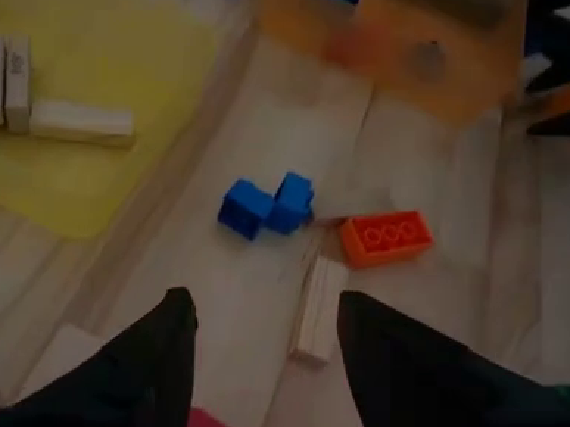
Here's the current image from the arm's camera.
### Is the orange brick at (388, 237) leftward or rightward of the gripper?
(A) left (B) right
(B)

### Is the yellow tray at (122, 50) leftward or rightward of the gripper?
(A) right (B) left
(B)

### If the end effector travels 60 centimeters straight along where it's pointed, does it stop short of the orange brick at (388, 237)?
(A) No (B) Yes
(A)

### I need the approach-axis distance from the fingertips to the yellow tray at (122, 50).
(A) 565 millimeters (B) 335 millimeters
(B)

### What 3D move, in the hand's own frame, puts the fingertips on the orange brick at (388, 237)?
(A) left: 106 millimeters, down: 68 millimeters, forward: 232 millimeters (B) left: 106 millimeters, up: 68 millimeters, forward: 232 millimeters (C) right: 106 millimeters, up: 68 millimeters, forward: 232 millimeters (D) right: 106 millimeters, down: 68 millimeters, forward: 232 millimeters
(D)

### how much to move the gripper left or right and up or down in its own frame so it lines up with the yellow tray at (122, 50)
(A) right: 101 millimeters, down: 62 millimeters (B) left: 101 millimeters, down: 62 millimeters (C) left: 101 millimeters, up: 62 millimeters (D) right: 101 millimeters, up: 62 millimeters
(C)

